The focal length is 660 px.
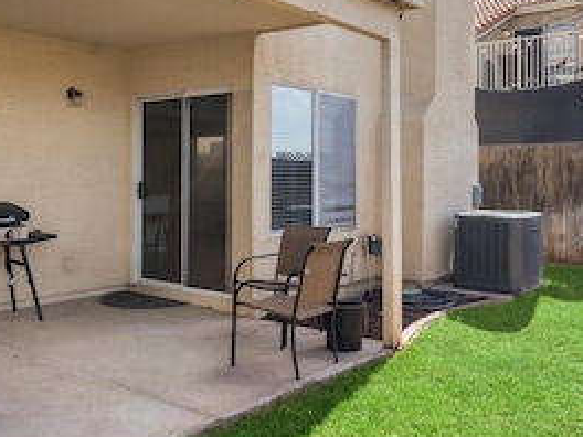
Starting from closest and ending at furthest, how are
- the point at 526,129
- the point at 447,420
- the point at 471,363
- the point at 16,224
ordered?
the point at 447,420, the point at 471,363, the point at 16,224, the point at 526,129

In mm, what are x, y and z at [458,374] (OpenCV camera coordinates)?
(1179, 1091, 4757)

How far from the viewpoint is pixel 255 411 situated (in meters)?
4.03

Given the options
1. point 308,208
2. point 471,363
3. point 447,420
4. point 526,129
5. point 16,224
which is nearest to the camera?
point 447,420

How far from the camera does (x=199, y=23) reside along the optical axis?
19.3 ft

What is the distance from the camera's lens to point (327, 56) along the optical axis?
730cm

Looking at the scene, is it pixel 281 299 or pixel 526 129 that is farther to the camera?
pixel 526 129

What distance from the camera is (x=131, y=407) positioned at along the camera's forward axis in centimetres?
401

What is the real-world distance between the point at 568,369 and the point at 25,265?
464 cm

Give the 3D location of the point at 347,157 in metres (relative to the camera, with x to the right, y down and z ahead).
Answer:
(0.66, -0.73, 7.73)

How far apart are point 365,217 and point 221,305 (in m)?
2.31

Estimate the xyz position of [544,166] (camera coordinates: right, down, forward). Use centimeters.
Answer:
(393, -83, 1024)

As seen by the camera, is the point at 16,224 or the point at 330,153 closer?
the point at 16,224

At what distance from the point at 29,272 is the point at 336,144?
11.6 feet

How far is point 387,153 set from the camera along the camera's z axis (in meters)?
5.19

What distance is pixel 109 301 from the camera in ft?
22.7

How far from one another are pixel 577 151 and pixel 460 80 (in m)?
2.49

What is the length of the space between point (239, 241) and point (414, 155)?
9.04ft

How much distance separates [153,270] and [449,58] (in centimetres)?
460

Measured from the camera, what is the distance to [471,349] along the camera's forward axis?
5353mm

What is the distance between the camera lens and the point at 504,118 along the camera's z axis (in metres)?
11.7

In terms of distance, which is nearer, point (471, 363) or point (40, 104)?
point (471, 363)

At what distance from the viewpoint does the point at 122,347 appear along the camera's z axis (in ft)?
17.2
